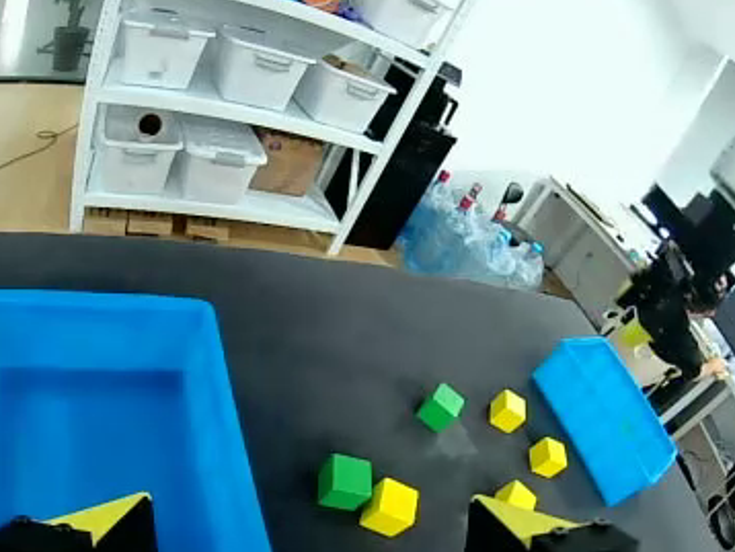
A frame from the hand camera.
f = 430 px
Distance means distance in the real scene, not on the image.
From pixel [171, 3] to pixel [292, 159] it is 0.9 m.
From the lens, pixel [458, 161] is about 2.5 m away.
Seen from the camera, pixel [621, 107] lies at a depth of 2.6 m.
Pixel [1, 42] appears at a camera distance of 1.7 m.
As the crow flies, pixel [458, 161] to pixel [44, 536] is 2.6 m.
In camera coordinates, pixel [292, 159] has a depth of 1.7 m.
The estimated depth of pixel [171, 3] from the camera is 1.3 m.
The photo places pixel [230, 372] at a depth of 0.3 m.
